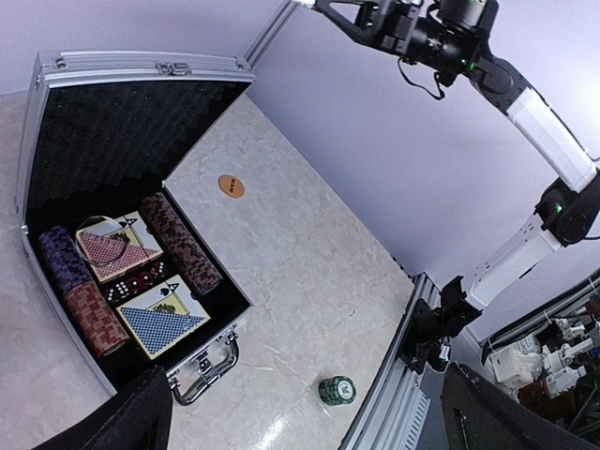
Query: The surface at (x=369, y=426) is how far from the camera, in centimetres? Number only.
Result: 42.2
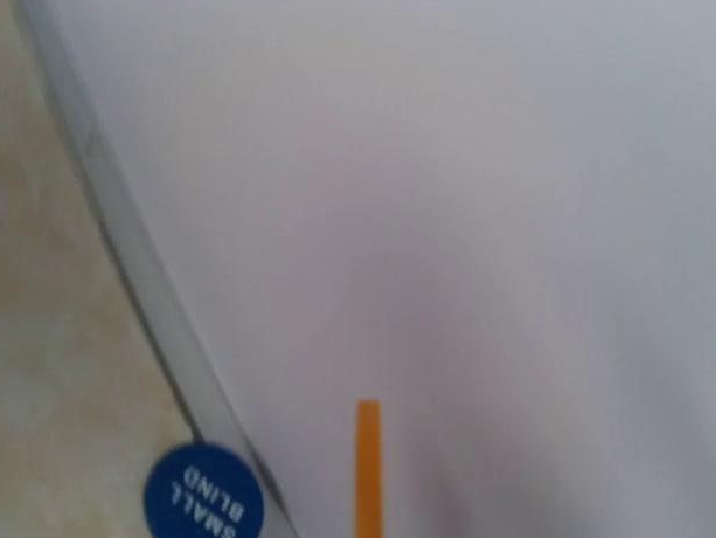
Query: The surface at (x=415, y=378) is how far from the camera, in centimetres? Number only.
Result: 19.1
